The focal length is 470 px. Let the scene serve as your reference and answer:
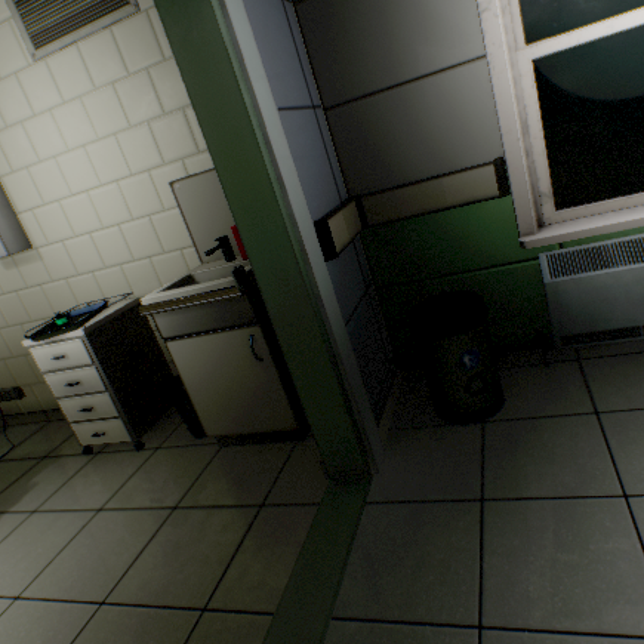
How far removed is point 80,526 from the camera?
2591 millimetres

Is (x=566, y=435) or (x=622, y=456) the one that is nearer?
(x=622, y=456)

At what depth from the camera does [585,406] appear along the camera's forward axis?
2147 millimetres

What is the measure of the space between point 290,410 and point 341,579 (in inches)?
36.8

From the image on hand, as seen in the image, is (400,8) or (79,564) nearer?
(400,8)

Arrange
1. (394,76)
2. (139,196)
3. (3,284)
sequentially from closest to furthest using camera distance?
(394,76), (139,196), (3,284)

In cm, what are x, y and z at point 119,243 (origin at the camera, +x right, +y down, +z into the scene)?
(-131, -52, 315)

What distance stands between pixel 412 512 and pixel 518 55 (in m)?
2.09

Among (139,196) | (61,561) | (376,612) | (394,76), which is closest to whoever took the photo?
(376,612)

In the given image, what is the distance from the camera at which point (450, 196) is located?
231cm

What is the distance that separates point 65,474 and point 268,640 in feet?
6.98

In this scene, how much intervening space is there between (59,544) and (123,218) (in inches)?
72.5

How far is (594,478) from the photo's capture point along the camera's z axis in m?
1.77

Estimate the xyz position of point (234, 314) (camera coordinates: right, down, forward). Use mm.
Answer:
(-424, -44, 2373)

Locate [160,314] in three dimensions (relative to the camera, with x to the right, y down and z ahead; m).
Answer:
(-0.83, -0.05, 2.52)

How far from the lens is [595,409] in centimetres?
211

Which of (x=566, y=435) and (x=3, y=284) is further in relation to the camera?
(x=3, y=284)

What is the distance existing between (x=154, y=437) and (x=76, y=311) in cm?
99

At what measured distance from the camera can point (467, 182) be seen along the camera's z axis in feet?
7.40

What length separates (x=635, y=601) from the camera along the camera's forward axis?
4.41ft

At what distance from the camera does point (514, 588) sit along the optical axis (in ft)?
4.93

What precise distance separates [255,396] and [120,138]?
1713 mm

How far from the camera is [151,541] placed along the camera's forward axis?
2295 millimetres
